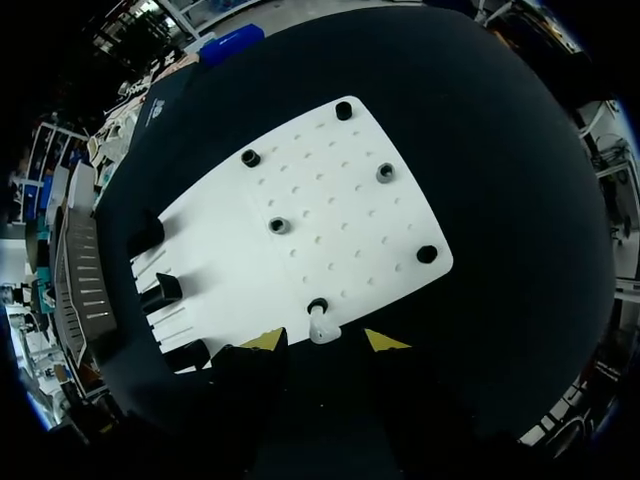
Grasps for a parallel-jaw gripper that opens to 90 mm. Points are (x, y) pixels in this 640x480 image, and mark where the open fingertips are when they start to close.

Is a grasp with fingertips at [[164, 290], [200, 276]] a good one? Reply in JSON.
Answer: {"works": true}

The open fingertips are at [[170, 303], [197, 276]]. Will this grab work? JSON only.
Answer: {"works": true}

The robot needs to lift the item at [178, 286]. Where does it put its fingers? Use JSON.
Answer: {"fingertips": [[182, 258], [184, 311]]}

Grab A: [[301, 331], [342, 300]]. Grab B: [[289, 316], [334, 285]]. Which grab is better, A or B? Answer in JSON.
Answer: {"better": "A", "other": "slips"}

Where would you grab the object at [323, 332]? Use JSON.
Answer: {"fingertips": [[300, 331], [346, 301]]}

